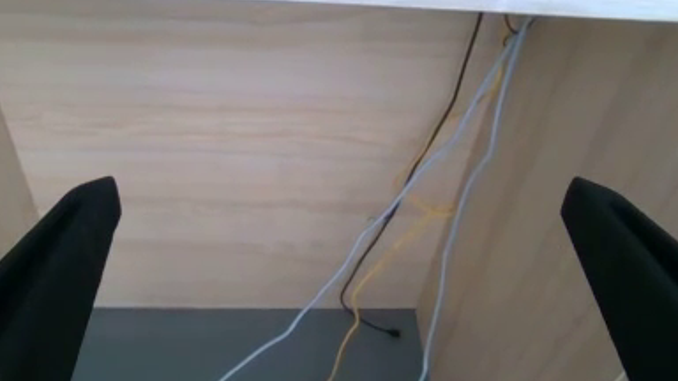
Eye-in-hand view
Point (281, 23) vs point (242, 313), which is nearer the lens?
point (281, 23)

Point (251, 307) vs point (299, 52), which is nearer the lens?
point (299, 52)

Point (475, 194) vs point (302, 332), which is nearer the lens?
point (475, 194)

Estimate depth: point (417, 254). Round it.
116 cm

